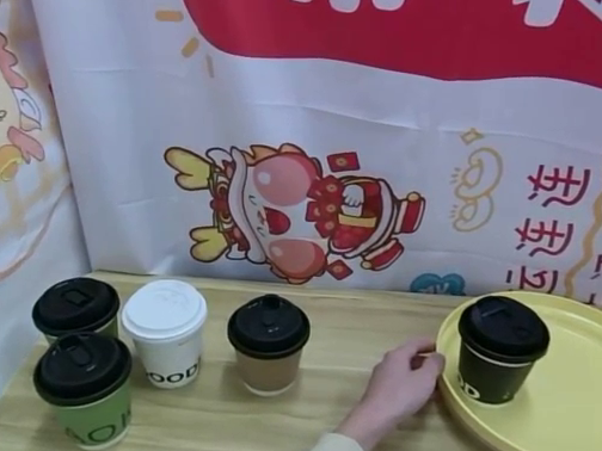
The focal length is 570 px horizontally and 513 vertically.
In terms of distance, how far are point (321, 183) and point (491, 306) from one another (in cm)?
26.4

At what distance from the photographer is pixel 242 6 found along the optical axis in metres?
0.603

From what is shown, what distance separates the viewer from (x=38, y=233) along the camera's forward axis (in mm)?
712

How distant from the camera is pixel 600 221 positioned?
719mm

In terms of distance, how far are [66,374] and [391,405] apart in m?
0.309

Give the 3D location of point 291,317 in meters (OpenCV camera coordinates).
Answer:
(-0.011, 0.110, 0.633)

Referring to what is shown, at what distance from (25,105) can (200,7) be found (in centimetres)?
23.9

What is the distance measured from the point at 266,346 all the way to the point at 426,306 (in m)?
0.288

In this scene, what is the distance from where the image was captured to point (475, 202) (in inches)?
29.30

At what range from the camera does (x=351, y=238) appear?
0.791 m

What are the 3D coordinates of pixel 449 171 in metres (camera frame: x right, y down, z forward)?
(0.184, -0.075, 0.709)

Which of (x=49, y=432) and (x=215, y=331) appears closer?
(x=49, y=432)

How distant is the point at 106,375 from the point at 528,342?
409 millimetres

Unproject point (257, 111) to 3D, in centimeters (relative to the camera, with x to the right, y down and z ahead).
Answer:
(-5.2, -15.4, 68.4)

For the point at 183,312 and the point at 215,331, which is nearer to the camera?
the point at 183,312

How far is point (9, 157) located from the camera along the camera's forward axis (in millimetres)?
617

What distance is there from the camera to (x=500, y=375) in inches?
24.20

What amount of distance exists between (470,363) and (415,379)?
76 mm

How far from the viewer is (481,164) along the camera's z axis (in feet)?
2.313

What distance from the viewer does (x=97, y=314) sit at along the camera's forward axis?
0.628m
